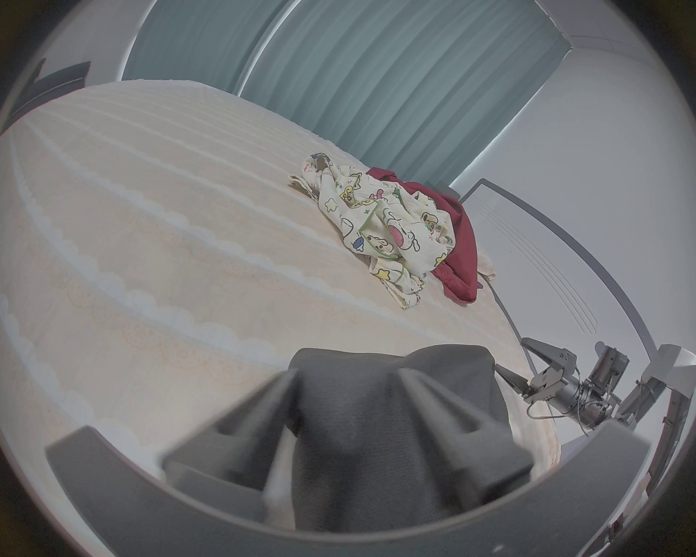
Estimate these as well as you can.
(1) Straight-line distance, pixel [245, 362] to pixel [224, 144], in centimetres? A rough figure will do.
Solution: 37 centimetres
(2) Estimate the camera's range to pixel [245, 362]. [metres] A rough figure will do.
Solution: 0.10 metres
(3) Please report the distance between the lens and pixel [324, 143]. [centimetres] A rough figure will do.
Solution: 79 centimetres
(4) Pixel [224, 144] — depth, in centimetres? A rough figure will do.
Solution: 26 centimetres
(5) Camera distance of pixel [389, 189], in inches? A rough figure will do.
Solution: 13 inches
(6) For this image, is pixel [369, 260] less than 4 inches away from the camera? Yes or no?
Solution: no
